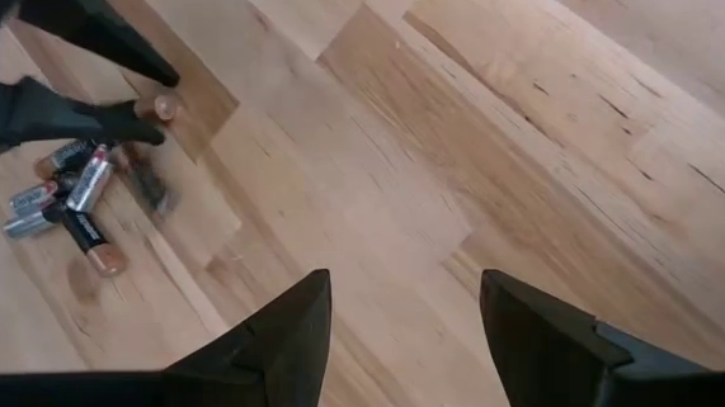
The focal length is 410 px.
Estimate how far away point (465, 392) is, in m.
0.180
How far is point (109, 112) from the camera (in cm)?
21.1
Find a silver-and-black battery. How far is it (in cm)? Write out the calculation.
Pixel: (95, 173)
Edge pixels: (76, 210), (108, 151)
Span in pixels = sqrt((108 - 76)^2 + (210 - 151)^2) = 67 px
Actual span ≈ 4.1 cm
Depth = focal length * actual span / span in pixels = 410 * 4.1 / 67 = 25.1 cm
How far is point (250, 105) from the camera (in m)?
0.226
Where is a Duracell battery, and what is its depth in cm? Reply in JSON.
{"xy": [104, 254], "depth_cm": 24.4}
